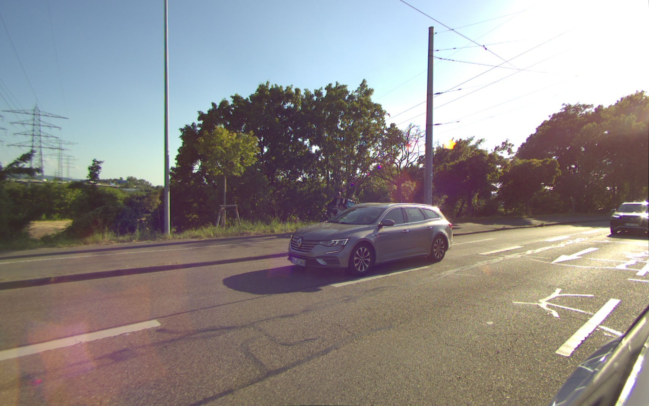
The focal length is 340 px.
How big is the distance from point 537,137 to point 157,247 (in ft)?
205

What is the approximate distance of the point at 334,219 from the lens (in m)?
8.51

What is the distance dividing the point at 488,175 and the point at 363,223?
18.9 m

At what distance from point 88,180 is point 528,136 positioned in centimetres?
7365

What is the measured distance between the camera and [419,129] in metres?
18.1

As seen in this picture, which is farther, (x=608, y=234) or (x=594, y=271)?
(x=608, y=234)

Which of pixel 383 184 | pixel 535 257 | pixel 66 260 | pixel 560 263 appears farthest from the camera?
pixel 383 184

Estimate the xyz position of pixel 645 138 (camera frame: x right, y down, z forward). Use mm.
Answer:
(39683, -7074, 40942)

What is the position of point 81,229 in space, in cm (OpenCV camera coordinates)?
(-853, 106, 1197)

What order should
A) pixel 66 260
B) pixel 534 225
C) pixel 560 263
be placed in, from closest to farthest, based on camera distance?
pixel 66 260
pixel 560 263
pixel 534 225

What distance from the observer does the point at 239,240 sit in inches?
416

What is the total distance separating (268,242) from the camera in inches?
408

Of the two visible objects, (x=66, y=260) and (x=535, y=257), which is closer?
(x=66, y=260)

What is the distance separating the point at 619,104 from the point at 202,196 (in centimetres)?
6745

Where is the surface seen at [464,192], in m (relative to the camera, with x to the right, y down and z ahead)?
(10.55, -0.46, 24.59)

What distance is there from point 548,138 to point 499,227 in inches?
2026

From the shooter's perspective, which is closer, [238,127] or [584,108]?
[238,127]

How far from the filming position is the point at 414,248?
25.9 ft

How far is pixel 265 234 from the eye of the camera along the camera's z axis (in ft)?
39.5

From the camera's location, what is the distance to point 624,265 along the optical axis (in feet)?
26.2

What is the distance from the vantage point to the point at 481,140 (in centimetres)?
4894

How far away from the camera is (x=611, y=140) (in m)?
40.7

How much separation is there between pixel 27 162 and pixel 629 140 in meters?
58.2
